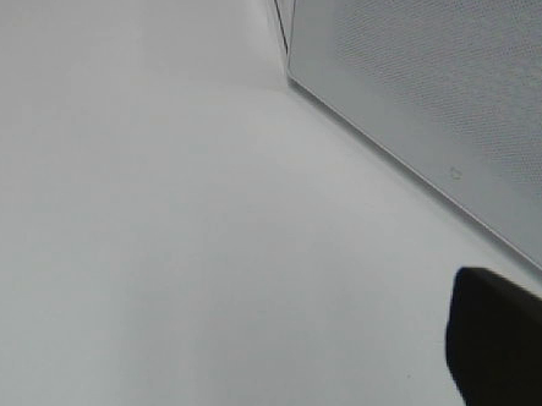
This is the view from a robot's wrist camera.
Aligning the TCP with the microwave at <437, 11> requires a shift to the right.
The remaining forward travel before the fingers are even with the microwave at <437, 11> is 0.27 m.
